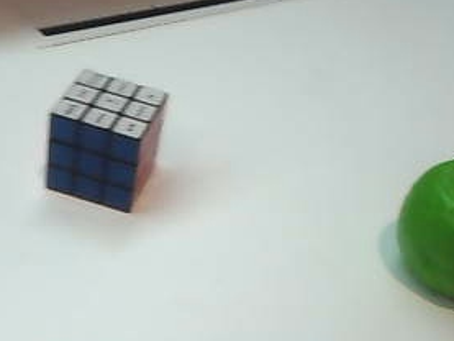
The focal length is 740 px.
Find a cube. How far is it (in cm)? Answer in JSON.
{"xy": [105, 120], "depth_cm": 43.4}
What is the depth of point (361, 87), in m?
0.638
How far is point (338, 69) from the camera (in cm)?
65.5
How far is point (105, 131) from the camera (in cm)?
43.0
